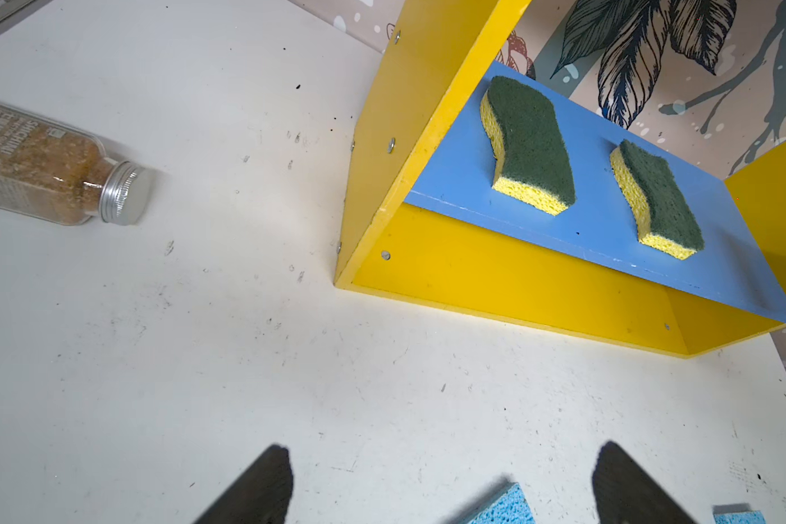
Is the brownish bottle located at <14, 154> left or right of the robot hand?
left
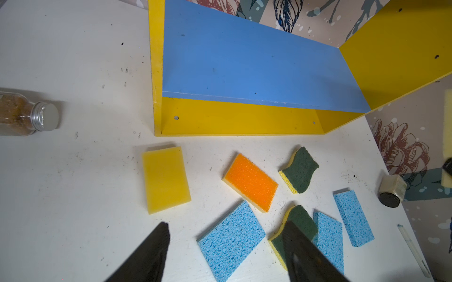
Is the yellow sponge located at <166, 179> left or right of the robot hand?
left
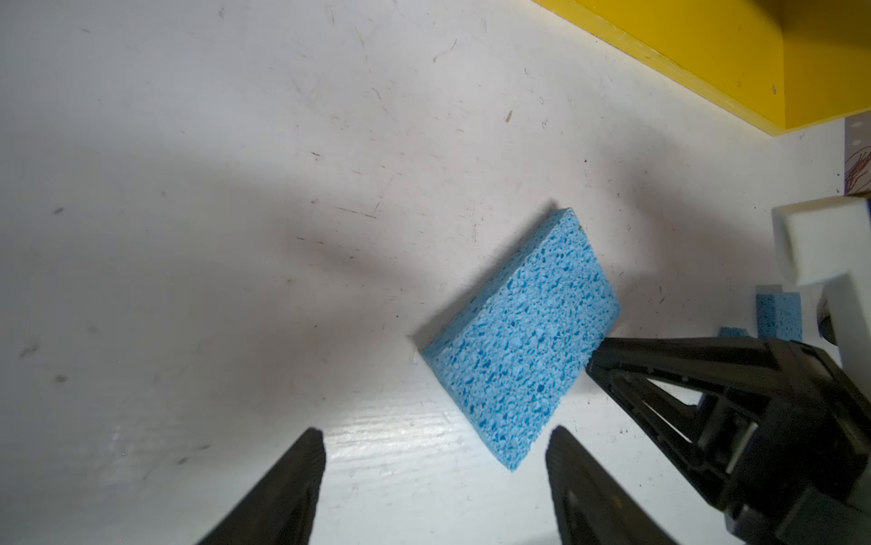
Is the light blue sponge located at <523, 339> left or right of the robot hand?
right
